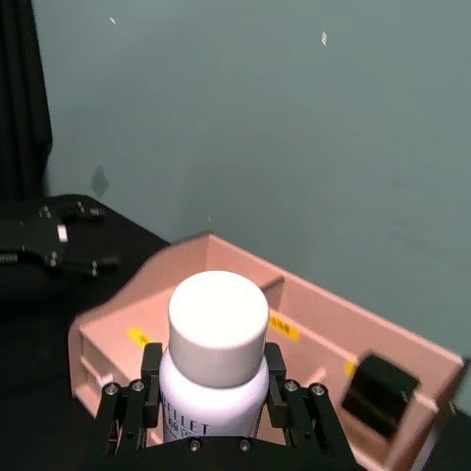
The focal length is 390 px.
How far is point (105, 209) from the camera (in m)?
0.857
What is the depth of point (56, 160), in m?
1.004
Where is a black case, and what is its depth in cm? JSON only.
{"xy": [377, 392], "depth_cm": 25.2}
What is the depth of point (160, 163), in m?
0.712
